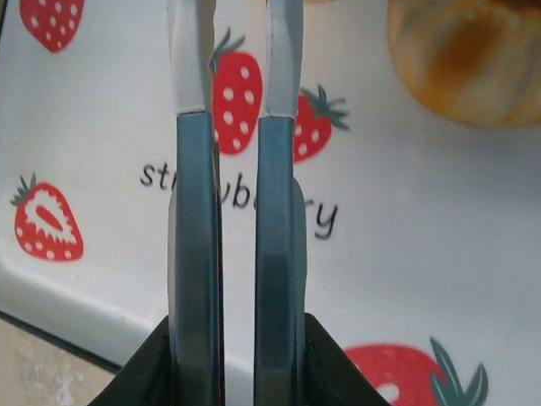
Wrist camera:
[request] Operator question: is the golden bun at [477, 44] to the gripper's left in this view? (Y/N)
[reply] N.
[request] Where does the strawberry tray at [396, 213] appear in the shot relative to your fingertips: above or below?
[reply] Above.
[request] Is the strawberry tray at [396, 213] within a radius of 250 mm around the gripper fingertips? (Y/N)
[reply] Y.
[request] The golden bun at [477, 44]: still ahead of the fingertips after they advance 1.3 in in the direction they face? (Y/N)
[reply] Y.
